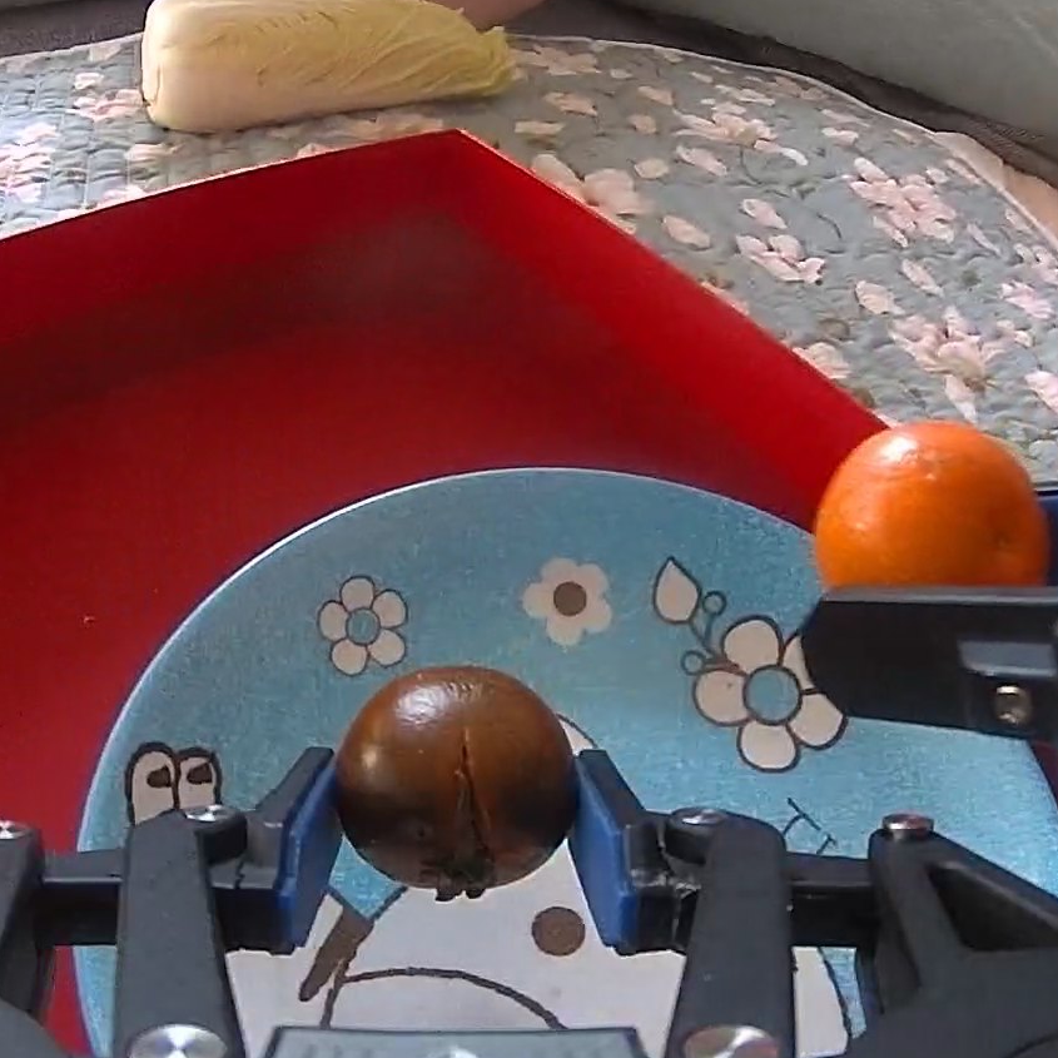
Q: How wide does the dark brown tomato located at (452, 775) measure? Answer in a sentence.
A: The dark brown tomato located at (452, 775) is approximately 1.4 inches in width.
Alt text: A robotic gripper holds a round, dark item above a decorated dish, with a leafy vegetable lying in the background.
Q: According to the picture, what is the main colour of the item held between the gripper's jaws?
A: Brown
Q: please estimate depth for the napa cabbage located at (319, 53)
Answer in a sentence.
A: Seen from the camera, the napa cabbage located at (319, 53) lies at a depth of 16.5 inches.
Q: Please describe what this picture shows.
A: A black gripper with blue pads holds a round, dark brown fruit or vegetable over a light blue cartoon plate in a red tray, with an orange citrus fruit to the right and a pale cabbage on a floral quilted cloth behind.
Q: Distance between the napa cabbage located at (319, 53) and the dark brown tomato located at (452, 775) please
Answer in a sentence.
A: The distance of the napa cabbage located at (319, 53) from the dark brown tomato located at (452, 775) is about 16.1 inches.
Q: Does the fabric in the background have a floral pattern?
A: Yes, the fabric is decorated with pink flowers.
